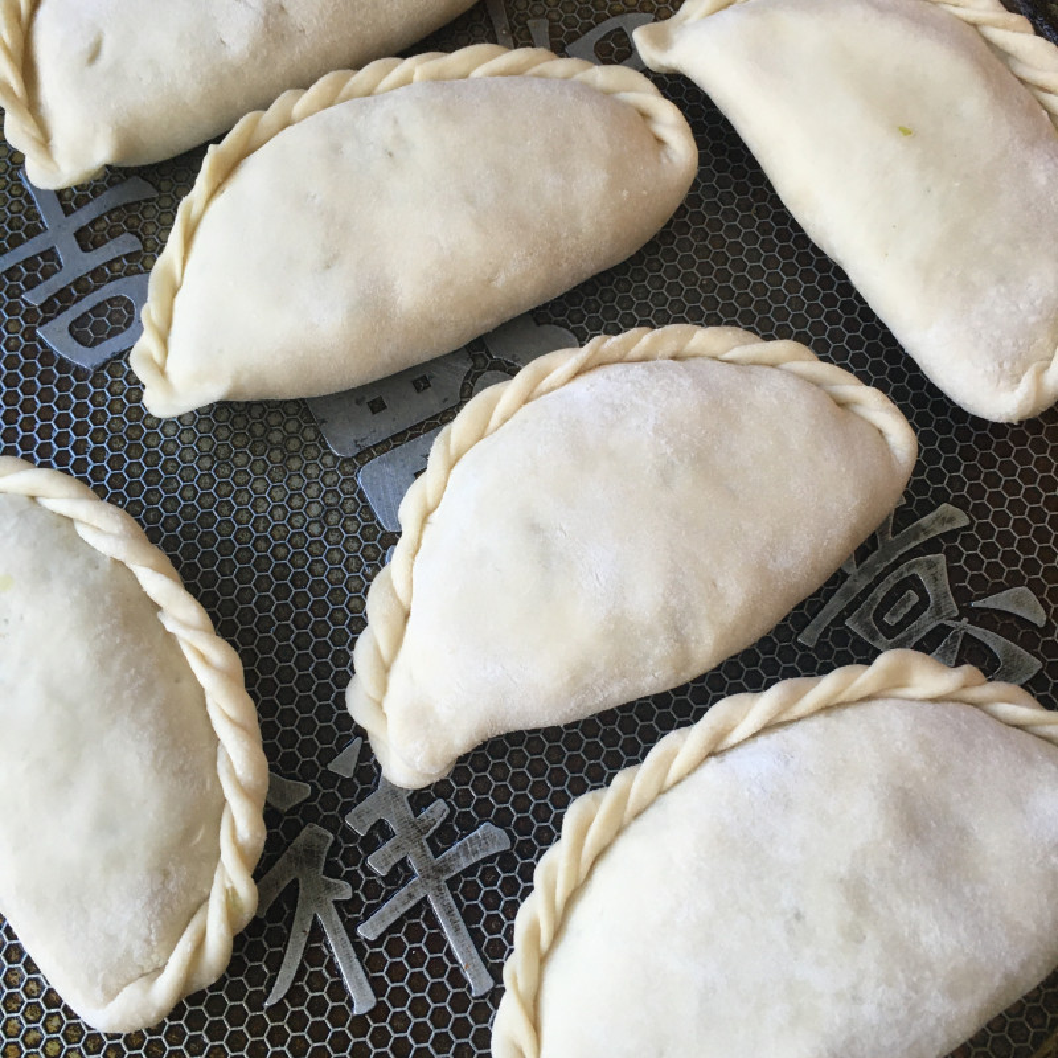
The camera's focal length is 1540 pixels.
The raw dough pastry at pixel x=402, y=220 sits 12.1 inches from the camera.
